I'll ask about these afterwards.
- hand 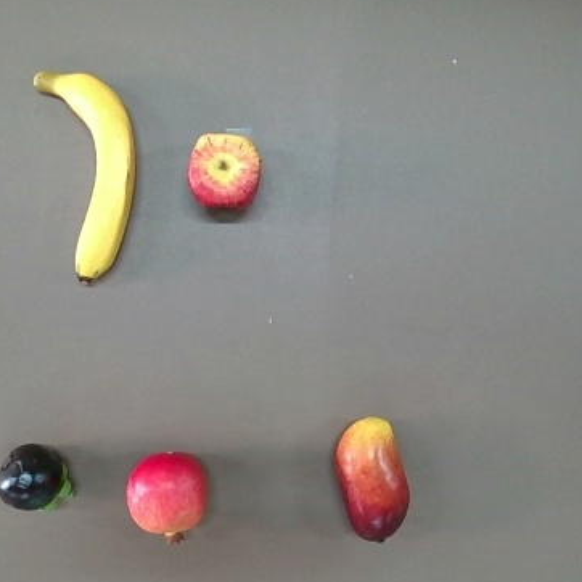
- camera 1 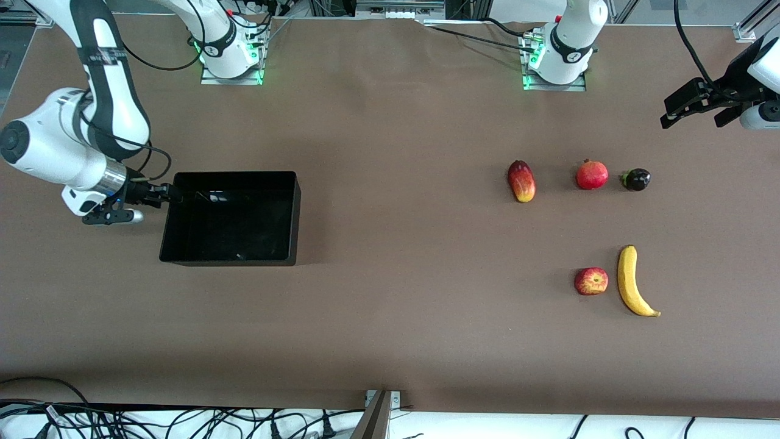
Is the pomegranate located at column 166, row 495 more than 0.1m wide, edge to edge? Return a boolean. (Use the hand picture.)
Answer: false
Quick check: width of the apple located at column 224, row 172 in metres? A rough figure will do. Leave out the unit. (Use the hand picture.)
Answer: 0.06
